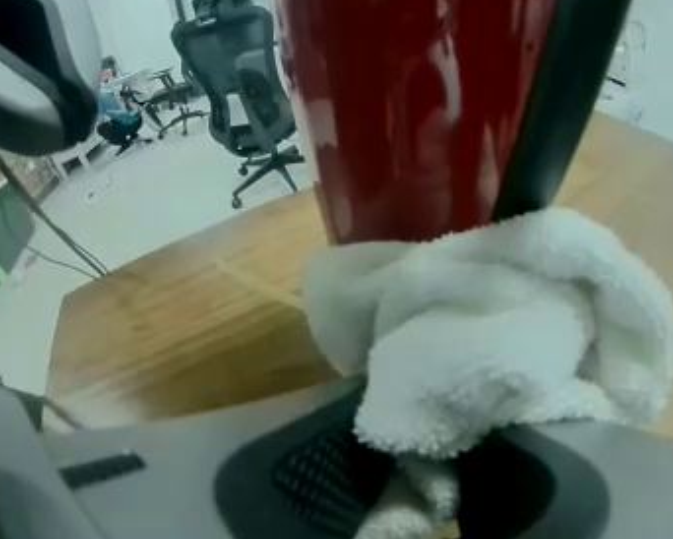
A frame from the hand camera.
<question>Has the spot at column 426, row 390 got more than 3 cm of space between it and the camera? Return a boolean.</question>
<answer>True</answer>
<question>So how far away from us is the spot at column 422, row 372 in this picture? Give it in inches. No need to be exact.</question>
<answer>The z-distance from the camera to the spot at column 422, row 372 is 3 in.</answer>
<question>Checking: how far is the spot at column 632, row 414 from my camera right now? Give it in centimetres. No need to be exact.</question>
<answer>The z-distance from the camera to the spot at column 632, row 414 is 5 cm.</answer>
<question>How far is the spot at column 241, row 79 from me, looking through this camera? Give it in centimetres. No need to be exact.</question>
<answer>The spot at column 241, row 79 is at a depth of 127 cm.</answer>
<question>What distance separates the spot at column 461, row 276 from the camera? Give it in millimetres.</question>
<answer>The distance from the camera to the spot at column 461, row 276 is 77 mm.</answer>
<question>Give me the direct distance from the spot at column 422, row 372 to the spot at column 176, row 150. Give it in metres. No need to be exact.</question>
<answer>The spot at column 176, row 150 lies at a distance from the spot at column 422, row 372 of about 3.40 m.</answer>
